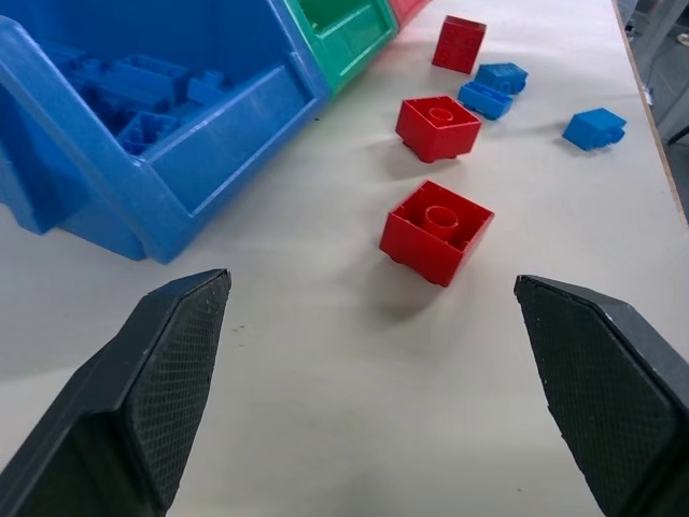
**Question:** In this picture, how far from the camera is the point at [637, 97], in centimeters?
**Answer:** 34.1 centimeters

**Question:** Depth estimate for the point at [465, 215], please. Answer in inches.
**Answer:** 6.9 inches

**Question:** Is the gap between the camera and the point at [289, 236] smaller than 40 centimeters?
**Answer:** yes

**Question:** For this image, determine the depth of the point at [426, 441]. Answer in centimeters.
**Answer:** 12.8 centimeters

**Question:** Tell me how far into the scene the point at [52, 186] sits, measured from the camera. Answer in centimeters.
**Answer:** 14.2 centimeters

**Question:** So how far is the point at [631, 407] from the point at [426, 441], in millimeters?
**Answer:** 73 millimeters

